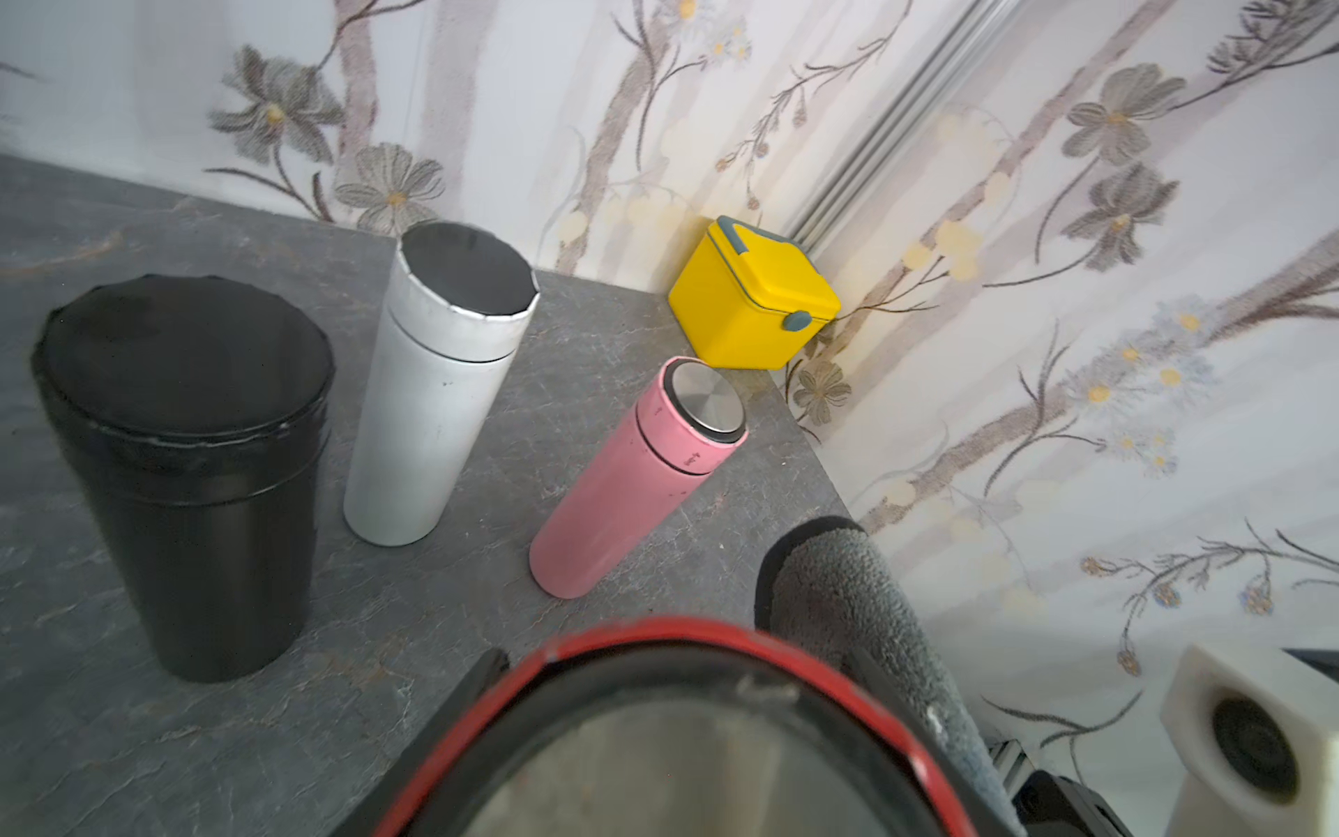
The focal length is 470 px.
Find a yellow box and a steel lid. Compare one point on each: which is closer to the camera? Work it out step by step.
Yellow box: pixel (750, 298), depth ≈ 63.1 cm
Steel lid: pixel (704, 396), depth ≈ 27.0 cm
Comparison: 27.0 < 63.1
Closer to the camera: steel lid
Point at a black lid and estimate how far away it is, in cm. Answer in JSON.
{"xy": [174, 356], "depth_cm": 13.3}
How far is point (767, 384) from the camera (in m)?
0.798
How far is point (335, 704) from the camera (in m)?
0.272
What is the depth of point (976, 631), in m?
0.648
